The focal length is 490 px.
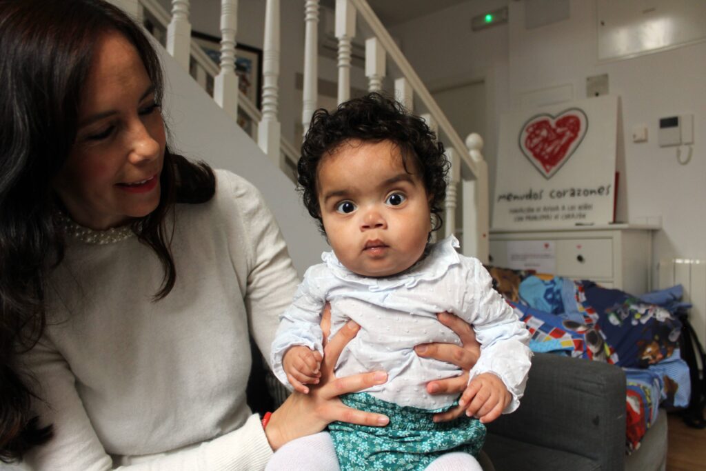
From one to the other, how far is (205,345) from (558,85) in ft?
11.9

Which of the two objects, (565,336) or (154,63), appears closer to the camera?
(154,63)

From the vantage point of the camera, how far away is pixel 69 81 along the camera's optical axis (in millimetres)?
642

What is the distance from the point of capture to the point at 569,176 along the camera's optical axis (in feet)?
11.4

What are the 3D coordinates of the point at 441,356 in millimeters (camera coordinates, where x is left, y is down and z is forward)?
(-138, 188, 760)

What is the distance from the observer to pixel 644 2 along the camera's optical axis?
3301mm

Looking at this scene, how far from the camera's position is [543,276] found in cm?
268

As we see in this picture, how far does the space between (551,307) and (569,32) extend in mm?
2319

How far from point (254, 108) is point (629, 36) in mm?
2640

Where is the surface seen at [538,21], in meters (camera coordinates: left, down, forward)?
(-1.46, -1.68, 3.84)

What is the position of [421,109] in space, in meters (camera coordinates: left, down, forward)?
(-0.33, -0.60, 2.33)

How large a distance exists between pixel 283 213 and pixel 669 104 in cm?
280

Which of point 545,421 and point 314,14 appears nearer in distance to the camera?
point 545,421

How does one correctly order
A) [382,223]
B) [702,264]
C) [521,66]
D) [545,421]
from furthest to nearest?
[521,66] > [702,264] > [545,421] > [382,223]

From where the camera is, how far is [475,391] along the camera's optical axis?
0.68 meters

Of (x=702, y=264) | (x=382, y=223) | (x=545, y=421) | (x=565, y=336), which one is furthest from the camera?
(x=702, y=264)

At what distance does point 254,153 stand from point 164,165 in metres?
1.02

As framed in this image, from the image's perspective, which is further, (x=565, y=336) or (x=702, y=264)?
(x=702, y=264)

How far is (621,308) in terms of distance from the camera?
2.37 m

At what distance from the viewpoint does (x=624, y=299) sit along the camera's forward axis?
246 centimetres

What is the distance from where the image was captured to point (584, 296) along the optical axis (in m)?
2.52

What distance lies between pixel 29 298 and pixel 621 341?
236 centimetres

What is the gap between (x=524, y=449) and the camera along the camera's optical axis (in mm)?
1380
